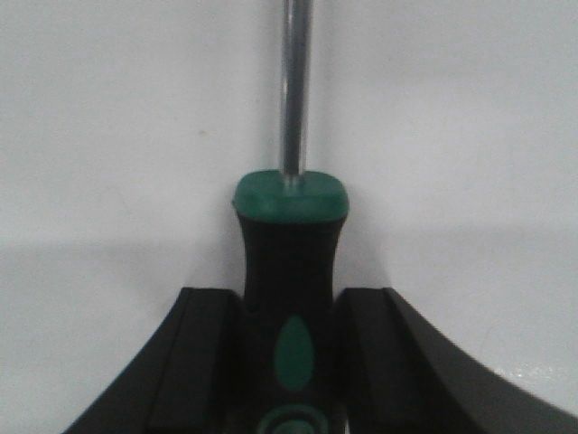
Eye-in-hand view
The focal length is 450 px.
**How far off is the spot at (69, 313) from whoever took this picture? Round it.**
The camera is 13 cm from the spot at (69, 313).

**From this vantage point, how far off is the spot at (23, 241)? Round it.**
Estimated at 12 cm.

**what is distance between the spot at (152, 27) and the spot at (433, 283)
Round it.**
Around 10 cm.

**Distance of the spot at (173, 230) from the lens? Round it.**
The camera is 12 cm from the spot at (173, 230).

